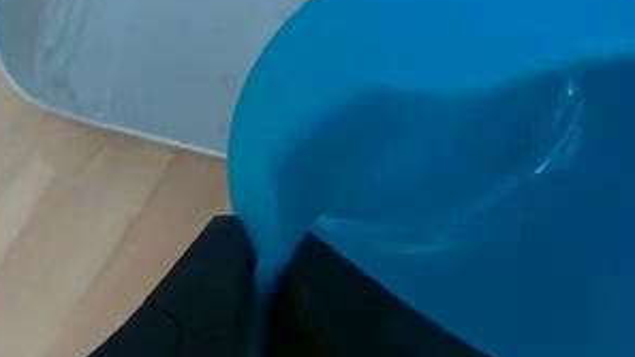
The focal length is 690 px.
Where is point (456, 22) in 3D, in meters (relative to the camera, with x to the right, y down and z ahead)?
(0.022, -0.026, 0.118)

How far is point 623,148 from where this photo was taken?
146mm

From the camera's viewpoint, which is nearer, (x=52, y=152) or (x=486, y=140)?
(x=486, y=140)

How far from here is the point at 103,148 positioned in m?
0.255

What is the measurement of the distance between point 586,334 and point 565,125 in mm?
41

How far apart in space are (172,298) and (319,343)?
0.053 feet

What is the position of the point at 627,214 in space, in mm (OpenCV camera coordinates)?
(57, 6, 145)

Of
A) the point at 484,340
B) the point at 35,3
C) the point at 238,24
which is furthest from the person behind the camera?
the point at 238,24

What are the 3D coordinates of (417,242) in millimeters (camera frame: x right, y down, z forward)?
(21, 13, 157)

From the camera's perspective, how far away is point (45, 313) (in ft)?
0.804

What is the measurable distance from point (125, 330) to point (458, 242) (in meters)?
0.102

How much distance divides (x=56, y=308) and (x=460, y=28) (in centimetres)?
19.0

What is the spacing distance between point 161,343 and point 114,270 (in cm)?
20.1

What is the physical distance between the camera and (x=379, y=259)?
15.4 cm

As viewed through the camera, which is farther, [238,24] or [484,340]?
[238,24]

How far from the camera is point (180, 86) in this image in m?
0.265

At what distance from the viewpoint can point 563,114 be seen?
151mm

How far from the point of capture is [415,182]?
0.489 feet

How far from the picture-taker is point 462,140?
14.7cm

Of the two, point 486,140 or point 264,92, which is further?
point 486,140

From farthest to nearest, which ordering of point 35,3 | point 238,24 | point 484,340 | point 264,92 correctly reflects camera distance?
point 238,24, point 35,3, point 484,340, point 264,92

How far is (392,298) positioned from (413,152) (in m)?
0.067

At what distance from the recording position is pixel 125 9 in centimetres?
25.7
